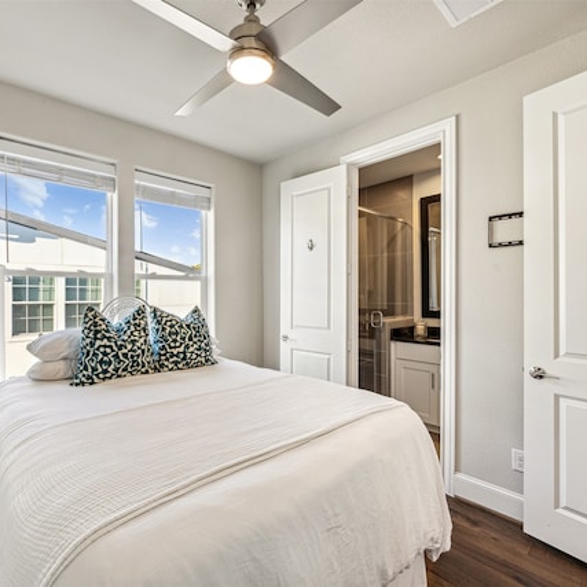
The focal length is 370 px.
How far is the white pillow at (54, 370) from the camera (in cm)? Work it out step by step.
Endpoints: (26, 372), (76, 369)
Actual span ≈ 28.5 cm
Apparent span = √((76 − 26)² + (372 − 369)²) = 50 px
Depth = focal length × actual span / apparent span = 370 × 28.5 / 50 = 210.9 cm
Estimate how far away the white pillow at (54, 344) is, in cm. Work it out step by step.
Endpoints: (26, 348), (80, 343)
Actual span ≈ 31.5 cm
Apparent span = √((80 − 26)² + (348 − 343)²) = 54 px
Depth = focal length × actual span / apparent span = 370 × 31.5 / 54 = 215.8 cm
